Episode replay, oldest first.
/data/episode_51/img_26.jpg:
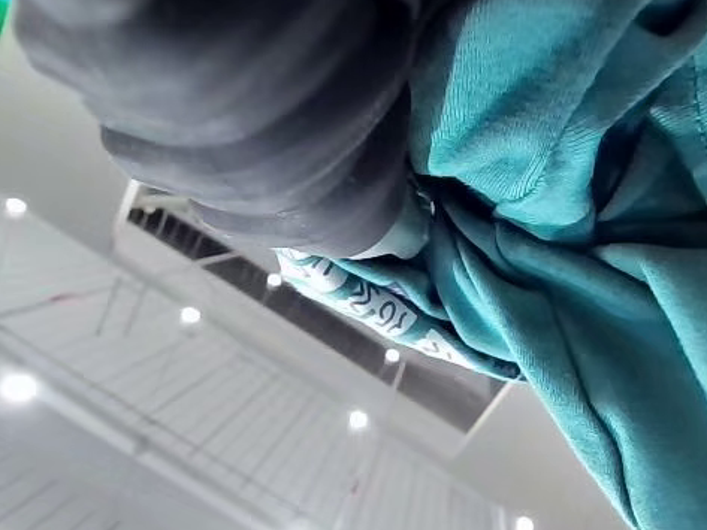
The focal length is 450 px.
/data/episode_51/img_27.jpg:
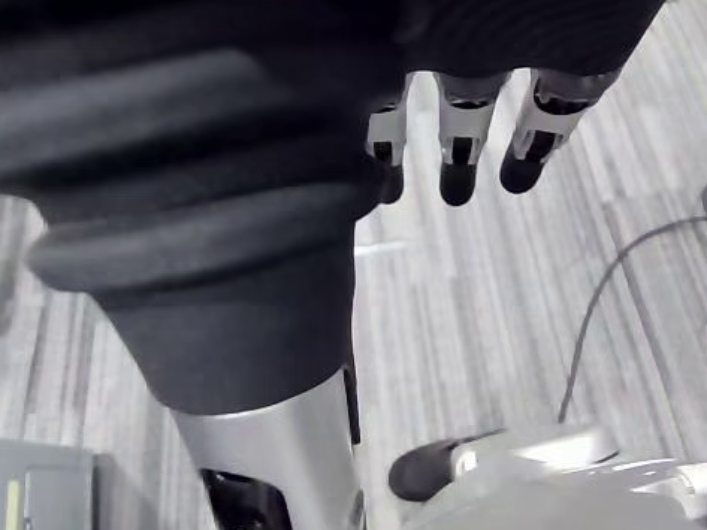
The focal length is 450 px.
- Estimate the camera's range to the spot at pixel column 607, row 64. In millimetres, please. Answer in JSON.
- {"result_mm": 88}
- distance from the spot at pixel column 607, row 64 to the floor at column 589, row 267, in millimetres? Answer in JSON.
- {"result_mm": 664}
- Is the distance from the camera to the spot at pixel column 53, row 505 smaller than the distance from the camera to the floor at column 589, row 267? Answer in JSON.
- {"result": true}
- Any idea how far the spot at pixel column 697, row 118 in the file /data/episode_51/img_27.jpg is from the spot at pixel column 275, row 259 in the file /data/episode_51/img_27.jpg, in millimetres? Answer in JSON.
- {"result_mm": 925}
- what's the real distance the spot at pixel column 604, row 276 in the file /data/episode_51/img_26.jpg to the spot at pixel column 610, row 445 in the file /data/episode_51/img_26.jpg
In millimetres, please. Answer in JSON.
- {"result_mm": 31}
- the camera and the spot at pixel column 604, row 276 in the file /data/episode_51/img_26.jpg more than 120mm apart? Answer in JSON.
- {"result": false}
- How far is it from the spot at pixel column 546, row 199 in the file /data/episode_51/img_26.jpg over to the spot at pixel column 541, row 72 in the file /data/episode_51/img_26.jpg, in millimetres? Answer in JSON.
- {"result_mm": 24}
